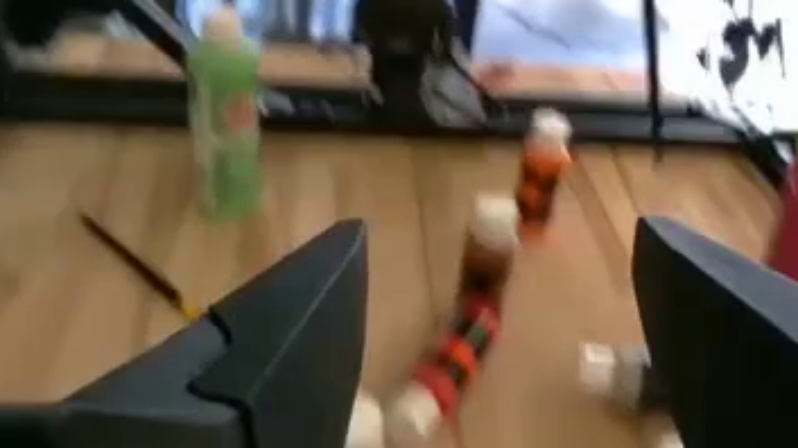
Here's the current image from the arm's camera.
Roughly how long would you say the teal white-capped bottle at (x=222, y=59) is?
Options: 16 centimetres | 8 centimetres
16 centimetres
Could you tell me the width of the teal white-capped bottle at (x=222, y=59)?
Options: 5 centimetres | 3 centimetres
5 centimetres
